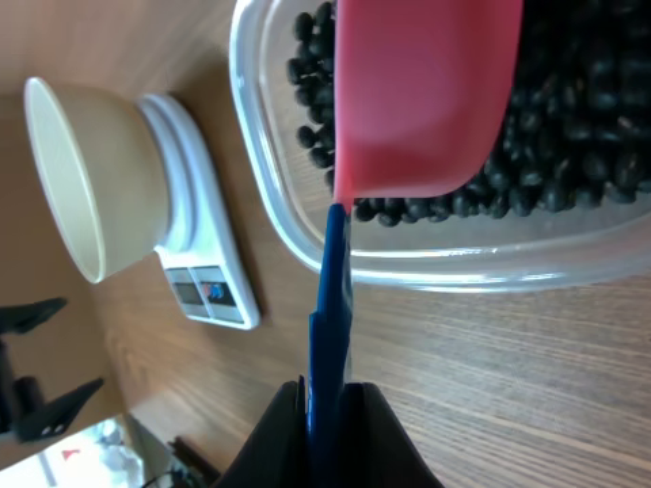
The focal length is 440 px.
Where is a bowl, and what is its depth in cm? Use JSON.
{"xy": [91, 141], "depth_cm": 29.9}
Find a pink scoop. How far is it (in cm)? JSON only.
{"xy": [389, 117], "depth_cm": 10.5}
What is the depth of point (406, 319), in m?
0.252
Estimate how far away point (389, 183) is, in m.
0.110
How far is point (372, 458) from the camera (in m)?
0.064
